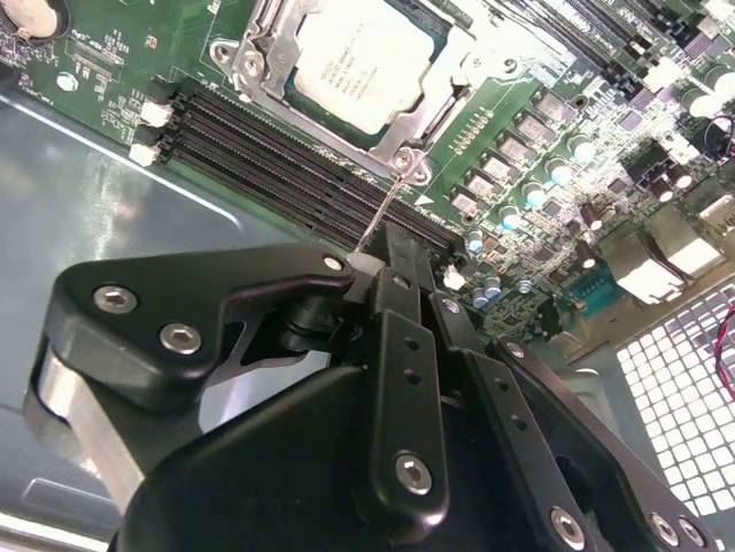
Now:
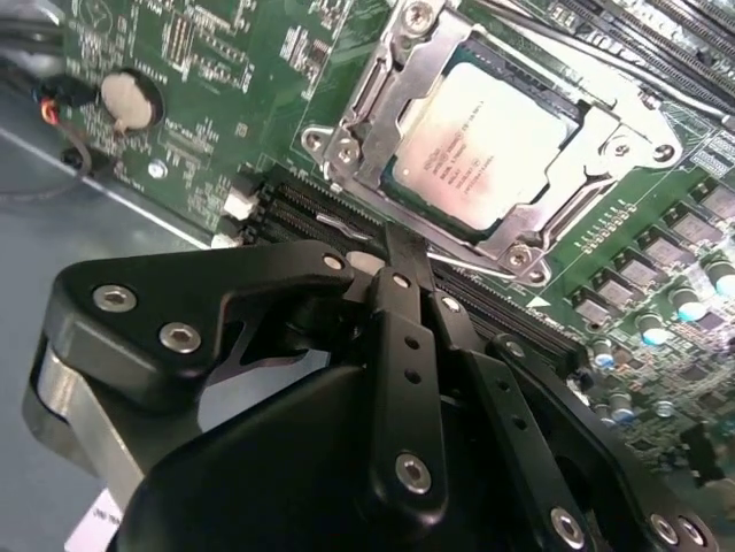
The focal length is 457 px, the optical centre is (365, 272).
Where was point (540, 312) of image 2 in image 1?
[425, 209]
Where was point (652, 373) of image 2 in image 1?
[514, 257]
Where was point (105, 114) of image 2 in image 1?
[5, 22]
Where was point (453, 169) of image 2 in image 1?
[345, 79]
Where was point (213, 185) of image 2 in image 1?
[126, 98]
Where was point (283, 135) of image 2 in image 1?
[192, 48]
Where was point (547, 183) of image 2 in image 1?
[422, 93]
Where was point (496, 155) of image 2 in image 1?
[379, 67]
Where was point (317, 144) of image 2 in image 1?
[225, 57]
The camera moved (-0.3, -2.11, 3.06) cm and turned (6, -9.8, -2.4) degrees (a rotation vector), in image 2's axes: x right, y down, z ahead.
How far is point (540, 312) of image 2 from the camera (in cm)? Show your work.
Match in image 1: (425, 209)
Lens distortion: small
With the camera's turn undone = (425, 209) rotated by (-6, 9.8, 2.4) degrees = (508, 260)
Shift in y = 260 - 312 = -52 px
Pixels from centre = 260 - 272 = -12 px
Depth = (focal length · move down - pixels from centre · move ahead) / shift = (457 · (-2.11) - (-12) · 3.06) / (-52) = (-964.27 - (-36.72)) / (-52) = -927.55 / (-52) = 17.8 cm
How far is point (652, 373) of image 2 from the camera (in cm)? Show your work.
Match in image 1: (514, 257)
Lens distortion: small
With the camera's turn undone = (514, 257) rotated by (-6, 9.8, 2.4) degrees = (607, 314)
Shift in y = 314 - 373 = -59 px
Pixels from centre = 314 - 272 = 42 px
Depth = (focal length · move down - pixels from centre · move ahead) / shift = (457 · (-2.11) - 42 · 3.06) / (-59) = (-964.27 - 128.52) / (-59) = -1092.79 / (-59) = 18.5 cm
